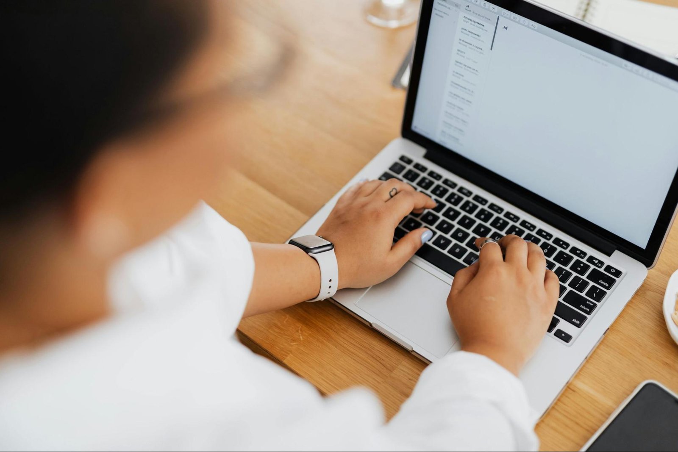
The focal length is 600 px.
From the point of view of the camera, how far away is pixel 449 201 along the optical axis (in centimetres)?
87

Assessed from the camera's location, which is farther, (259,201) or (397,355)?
(259,201)

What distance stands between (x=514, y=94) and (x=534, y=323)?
293 mm

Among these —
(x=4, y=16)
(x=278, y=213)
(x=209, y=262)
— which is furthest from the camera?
(x=278, y=213)

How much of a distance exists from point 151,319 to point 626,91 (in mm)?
559

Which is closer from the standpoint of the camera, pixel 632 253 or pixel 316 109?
pixel 632 253

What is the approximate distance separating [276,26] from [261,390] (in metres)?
0.82

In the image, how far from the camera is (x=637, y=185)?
2.38ft

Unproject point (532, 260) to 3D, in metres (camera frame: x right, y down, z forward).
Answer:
(0.24, 0.04, 0.74)

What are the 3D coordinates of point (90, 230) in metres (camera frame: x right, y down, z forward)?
(-0.17, 0.00, 0.40)

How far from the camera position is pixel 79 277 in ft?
1.36

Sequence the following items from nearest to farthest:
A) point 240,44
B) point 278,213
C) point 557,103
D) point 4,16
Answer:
point 4,16, point 240,44, point 557,103, point 278,213

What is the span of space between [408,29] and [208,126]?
2.87ft

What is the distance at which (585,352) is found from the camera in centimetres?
70

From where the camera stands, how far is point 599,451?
0.63m

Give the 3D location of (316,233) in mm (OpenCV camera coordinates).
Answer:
(-31, 11, 833)

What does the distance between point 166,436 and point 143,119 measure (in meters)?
0.28

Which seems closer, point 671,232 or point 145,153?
point 145,153

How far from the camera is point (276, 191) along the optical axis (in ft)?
3.06

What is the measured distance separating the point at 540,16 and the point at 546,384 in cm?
42

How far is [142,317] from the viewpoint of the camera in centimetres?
51

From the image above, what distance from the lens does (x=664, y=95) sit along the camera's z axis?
0.65m

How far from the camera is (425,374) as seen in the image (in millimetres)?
639
